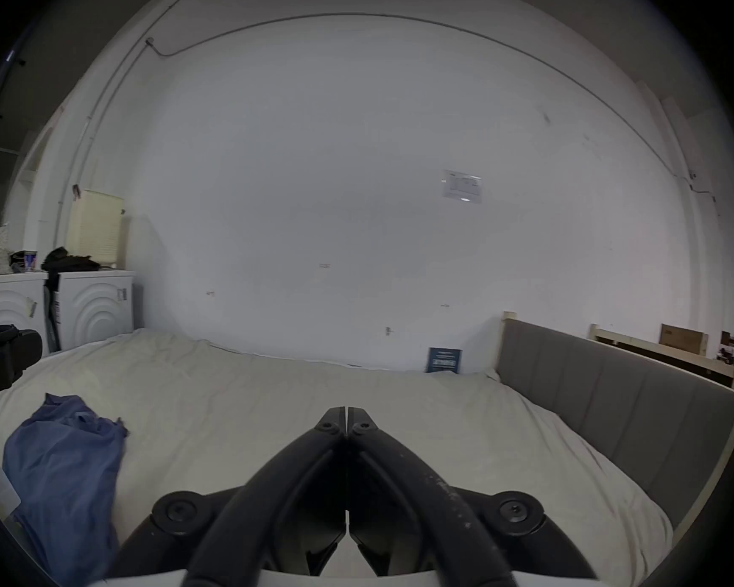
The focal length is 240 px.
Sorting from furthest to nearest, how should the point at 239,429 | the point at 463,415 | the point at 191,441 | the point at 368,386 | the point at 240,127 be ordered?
1. the point at 240,127
2. the point at 368,386
3. the point at 463,415
4. the point at 239,429
5. the point at 191,441

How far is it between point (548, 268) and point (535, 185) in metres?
0.510

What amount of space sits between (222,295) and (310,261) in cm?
53.4

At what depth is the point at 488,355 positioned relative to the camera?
1.181 metres

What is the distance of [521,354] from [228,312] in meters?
1.451

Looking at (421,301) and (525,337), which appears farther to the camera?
(421,301)

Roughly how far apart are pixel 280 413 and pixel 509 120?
1970 mm

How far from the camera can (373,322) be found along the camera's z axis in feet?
3.840

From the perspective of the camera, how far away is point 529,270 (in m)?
1.172

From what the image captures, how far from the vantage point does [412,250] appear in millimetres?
1163

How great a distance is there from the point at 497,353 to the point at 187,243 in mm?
1825

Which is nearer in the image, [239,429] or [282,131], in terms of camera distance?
[239,429]

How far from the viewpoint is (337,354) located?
1.171 m

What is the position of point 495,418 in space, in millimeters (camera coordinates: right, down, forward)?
(422, 393, 638)

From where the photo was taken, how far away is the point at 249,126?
43.78 inches

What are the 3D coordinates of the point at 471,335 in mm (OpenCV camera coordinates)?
(548, 214, 1178)

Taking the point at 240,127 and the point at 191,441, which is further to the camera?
the point at 240,127

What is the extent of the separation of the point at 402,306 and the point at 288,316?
567mm

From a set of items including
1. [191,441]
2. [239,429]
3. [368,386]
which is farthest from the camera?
[368,386]

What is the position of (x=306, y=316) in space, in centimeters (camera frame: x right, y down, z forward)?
(-30.0, 11.3, 116.4)

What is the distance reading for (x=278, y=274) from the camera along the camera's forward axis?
1157 millimetres

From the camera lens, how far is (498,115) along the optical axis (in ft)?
3.720

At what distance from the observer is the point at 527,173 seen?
1152 mm
